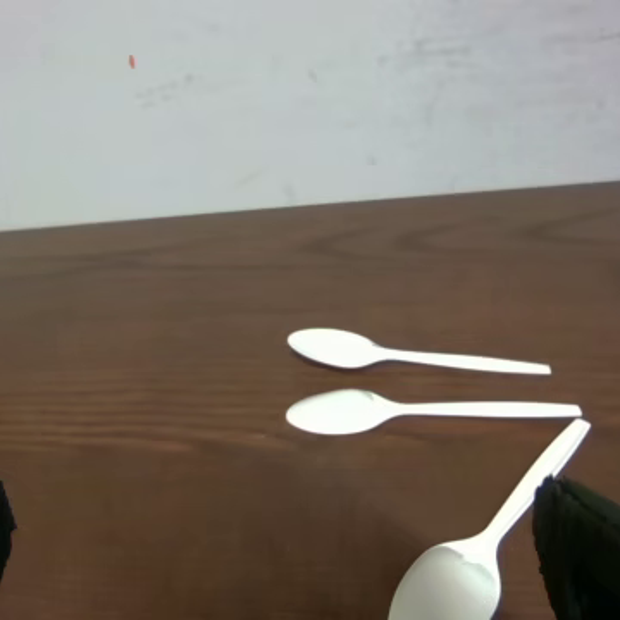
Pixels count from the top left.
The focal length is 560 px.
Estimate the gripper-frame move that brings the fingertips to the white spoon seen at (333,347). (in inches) right by 1.8, down by 4.7, forward by 10.4
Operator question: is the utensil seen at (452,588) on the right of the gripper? Yes
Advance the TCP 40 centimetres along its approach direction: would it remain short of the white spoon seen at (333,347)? No
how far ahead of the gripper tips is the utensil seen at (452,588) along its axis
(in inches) 3.7
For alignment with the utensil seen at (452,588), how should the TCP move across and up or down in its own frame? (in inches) right by 3.2, down by 5.6
